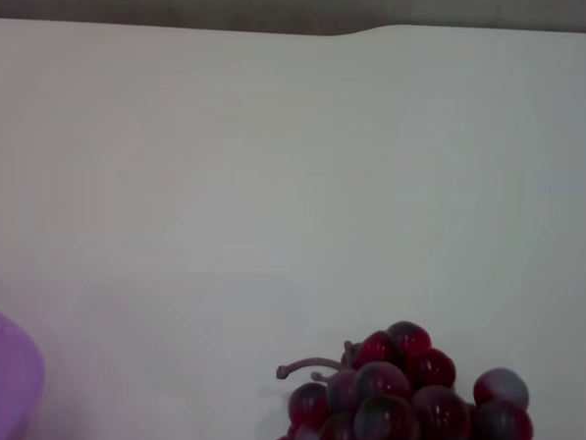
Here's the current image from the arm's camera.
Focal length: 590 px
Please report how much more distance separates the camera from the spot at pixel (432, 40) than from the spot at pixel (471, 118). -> 3.1 inches
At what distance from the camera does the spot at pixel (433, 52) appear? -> 18.0 inches
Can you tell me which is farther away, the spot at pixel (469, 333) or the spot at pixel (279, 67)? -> the spot at pixel (279, 67)
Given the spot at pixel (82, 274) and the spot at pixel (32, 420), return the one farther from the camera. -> the spot at pixel (82, 274)
